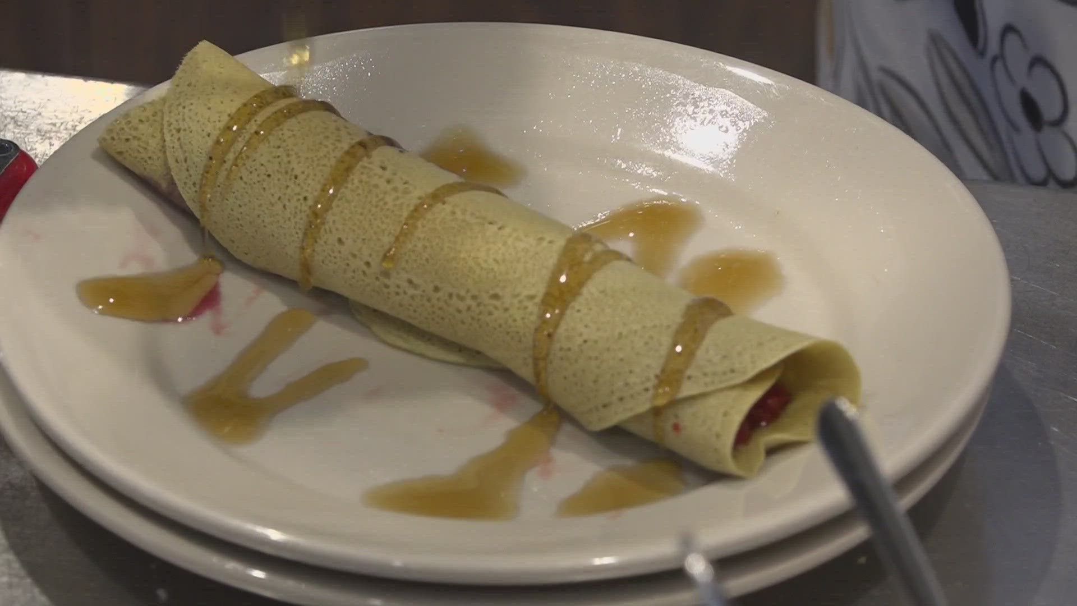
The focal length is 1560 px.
### I want to know how far the rolled crepe at <466, 269> is from the camera. Use centimetres.
38.8cm

### I'm about to grab the rolled crepe at <466, 269>. How wide is it? Use centimetres.
4.5cm

### Roughly how long would you say the rolled crepe at <466, 269> is? Use centimetres.
19.1cm

